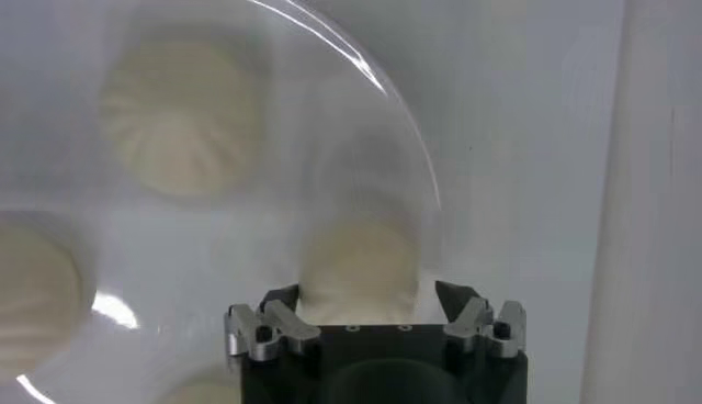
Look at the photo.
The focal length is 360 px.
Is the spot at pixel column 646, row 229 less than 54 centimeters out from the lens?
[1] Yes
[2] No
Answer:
[1]
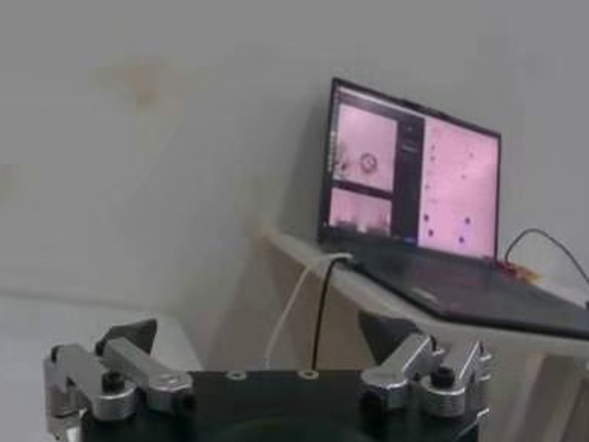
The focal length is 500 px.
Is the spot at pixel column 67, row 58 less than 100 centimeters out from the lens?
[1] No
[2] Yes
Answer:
[2]
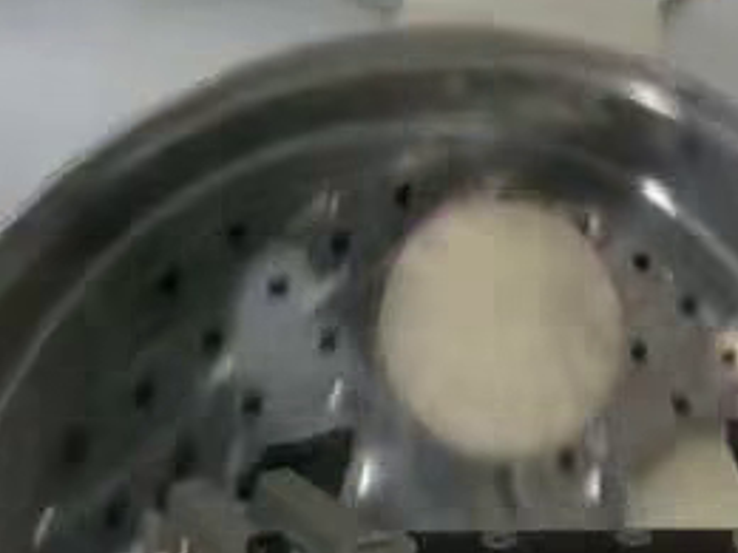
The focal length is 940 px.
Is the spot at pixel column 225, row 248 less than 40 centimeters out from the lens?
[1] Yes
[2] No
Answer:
[1]
